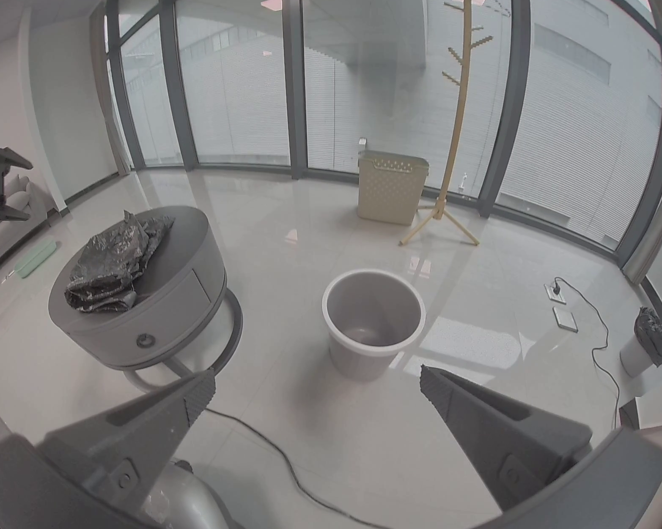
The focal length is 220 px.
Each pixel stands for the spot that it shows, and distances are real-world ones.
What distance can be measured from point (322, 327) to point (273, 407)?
29.4 cm

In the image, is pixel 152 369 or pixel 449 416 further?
pixel 152 369

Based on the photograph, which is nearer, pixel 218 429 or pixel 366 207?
pixel 218 429

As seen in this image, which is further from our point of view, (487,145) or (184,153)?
(184,153)

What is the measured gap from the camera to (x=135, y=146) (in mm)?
2277

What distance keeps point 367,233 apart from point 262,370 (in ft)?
2.727

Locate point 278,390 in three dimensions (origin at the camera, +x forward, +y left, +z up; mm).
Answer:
(539, 138, -345)

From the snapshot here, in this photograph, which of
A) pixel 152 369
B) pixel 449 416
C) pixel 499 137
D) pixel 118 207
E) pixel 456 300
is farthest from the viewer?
pixel 118 207

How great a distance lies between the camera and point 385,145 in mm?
1469

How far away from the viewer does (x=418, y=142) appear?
1372mm

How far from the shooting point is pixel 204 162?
2.141 metres

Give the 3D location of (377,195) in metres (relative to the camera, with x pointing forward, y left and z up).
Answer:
(1.140, -0.250, 0.370)

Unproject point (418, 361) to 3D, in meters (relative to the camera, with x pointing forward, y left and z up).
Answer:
(0.614, -0.270, -0.292)

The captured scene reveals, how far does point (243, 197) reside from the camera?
148.6 cm

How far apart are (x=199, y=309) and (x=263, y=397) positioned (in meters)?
0.294

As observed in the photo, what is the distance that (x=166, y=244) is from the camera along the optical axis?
0.440 meters

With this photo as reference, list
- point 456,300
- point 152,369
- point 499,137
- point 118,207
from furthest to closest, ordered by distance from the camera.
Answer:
point 118,207, point 499,137, point 456,300, point 152,369

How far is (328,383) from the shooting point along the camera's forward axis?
56.2 cm

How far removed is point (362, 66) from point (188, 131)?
1939mm

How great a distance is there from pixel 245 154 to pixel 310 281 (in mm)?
1721

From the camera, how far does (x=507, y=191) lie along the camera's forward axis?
4.242 ft

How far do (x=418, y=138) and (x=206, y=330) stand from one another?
65.78 inches

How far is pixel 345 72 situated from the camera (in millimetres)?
1231
